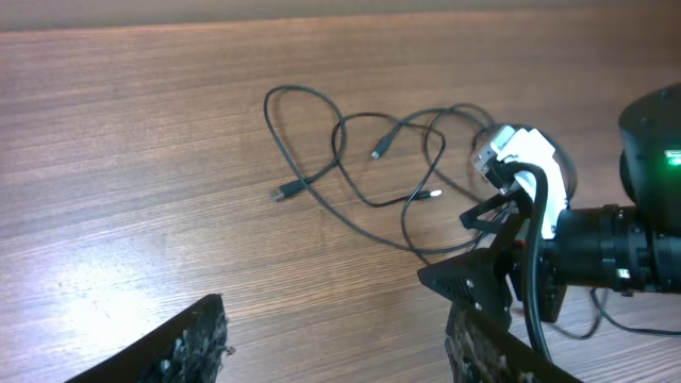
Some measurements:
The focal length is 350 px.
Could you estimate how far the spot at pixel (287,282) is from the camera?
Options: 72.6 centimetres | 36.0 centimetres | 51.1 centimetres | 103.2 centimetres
36.0 centimetres
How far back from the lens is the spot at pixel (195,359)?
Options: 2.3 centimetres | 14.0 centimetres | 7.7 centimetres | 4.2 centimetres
7.7 centimetres
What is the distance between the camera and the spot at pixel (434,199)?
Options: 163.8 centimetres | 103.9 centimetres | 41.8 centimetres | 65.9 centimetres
41.8 centimetres
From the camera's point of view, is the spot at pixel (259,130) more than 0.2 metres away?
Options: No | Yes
Yes
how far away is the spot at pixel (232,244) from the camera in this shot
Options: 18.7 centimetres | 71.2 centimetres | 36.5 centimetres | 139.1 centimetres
36.5 centimetres
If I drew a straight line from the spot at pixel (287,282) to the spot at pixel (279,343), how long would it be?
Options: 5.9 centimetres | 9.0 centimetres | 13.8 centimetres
5.9 centimetres
